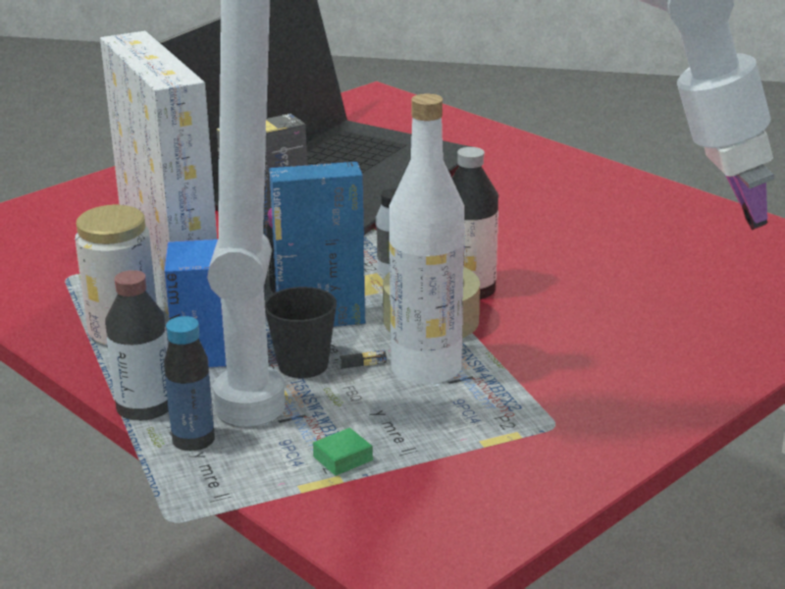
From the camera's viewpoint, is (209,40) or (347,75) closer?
(209,40)

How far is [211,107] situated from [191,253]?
45.2cm

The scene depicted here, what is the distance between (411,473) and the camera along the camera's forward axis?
1255 mm

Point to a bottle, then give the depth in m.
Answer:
(426, 257), 1.326 m

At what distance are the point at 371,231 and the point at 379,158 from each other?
8.56 inches

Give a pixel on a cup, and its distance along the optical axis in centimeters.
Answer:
(301,338), 137.5 centimeters

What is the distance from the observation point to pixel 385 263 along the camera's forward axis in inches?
63.46

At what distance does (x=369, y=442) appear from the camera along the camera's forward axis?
4.271 ft

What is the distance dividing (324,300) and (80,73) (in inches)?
136.54

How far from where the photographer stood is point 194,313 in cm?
139.7

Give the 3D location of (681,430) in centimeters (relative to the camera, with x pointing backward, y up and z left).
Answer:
(-131.5, -13.5, -28.6)

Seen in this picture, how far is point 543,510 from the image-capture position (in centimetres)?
120.3

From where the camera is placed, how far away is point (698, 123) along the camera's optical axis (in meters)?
1.179

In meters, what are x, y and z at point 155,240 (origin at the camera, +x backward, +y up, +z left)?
(-1.508, 0.061, 0.269)

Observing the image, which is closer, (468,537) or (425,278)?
(468,537)

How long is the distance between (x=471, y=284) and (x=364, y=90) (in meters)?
0.803

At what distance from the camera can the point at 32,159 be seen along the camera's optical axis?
3.942m

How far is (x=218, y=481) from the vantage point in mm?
1247

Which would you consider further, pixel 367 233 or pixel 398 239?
pixel 367 233
